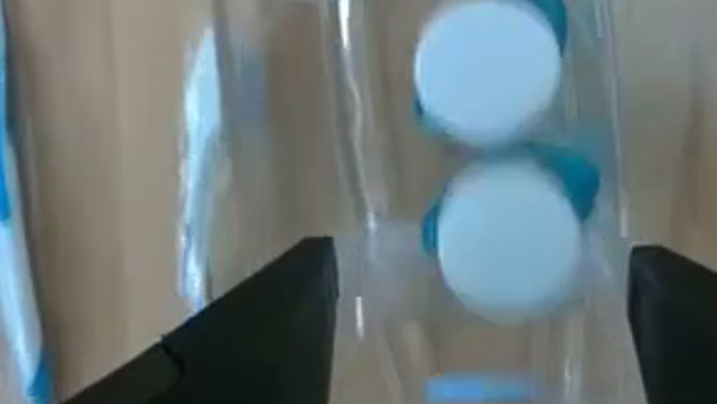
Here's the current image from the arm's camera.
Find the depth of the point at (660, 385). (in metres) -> about 0.095 metres
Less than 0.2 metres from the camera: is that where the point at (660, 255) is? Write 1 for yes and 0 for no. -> 1
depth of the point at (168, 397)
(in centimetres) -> about 6.8 centimetres
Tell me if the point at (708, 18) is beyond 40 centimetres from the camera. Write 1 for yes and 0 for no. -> 0
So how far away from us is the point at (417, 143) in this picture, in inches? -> about 8.7 inches
